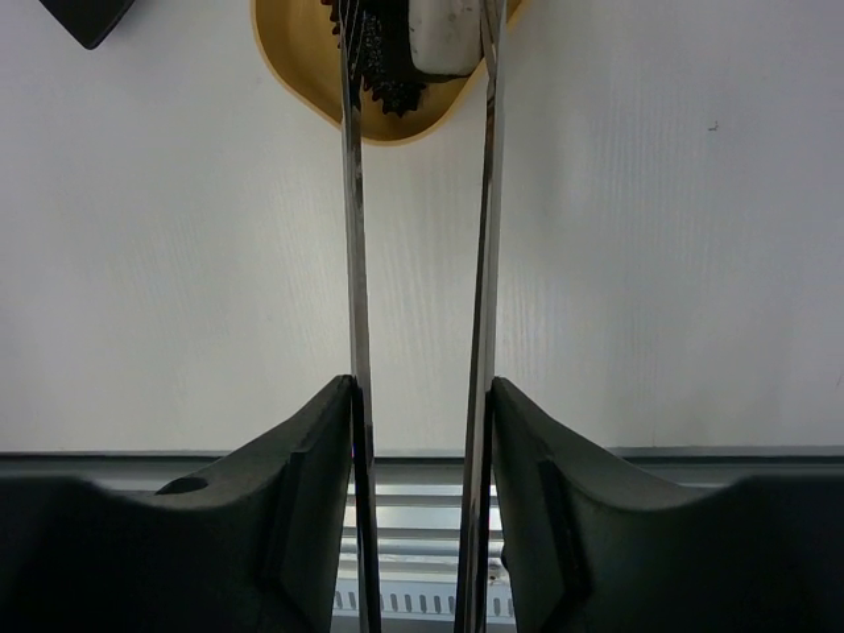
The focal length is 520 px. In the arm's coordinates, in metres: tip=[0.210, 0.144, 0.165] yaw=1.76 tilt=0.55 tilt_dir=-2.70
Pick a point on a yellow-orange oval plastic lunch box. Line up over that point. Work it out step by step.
Yellow-orange oval plastic lunch box: pixel (297, 73)
Where the gripper would land: (465, 267)
Gap right in the image ≈ -0.082 m
Gap up in the image ≈ 0.100 m
Image right, in the arm's axes = (cos(yaw), sin(yaw)) = (cos(1.76), sin(1.76)) = (-0.188, 0.982)
Image up, in the arm's axes = (-sin(yaw), cos(yaw)) = (-0.982, -0.188)
Move = gap right · image right + gap up · image up = -0.082 · (-0.188, 0.982) + 0.100 · (-0.982, -0.188) = (-0.083, -0.099) m
New position = tip + move = (0.210, 0.144) + (-0.083, -0.099) = (0.127, 0.045) m
Length of the move = √((-0.083)² + (-0.099)²) = 0.129 m
Already lined up (within 0.02 m)? 0.129 ≥ 0.02, so no
